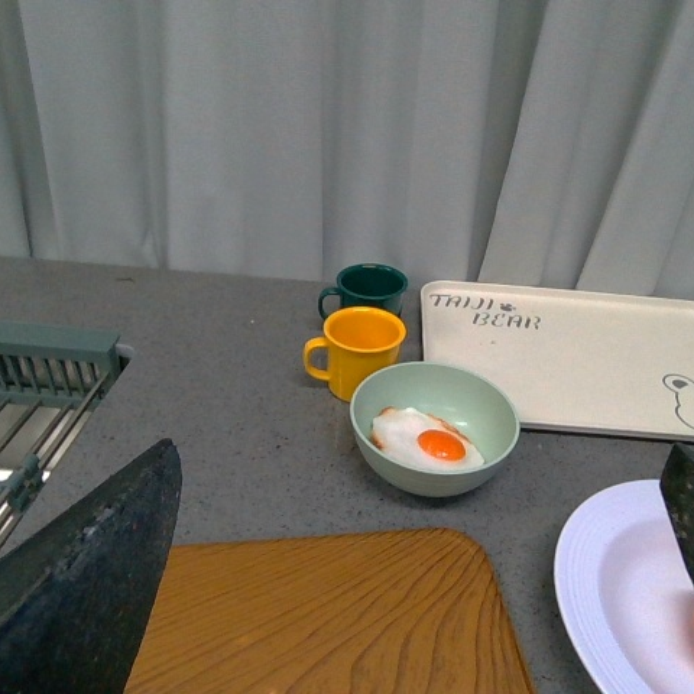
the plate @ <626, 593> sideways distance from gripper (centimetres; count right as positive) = +17
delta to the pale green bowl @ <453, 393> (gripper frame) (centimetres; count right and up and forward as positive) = [+7, -22, +35]
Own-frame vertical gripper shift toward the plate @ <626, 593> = down
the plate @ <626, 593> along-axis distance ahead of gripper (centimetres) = 18
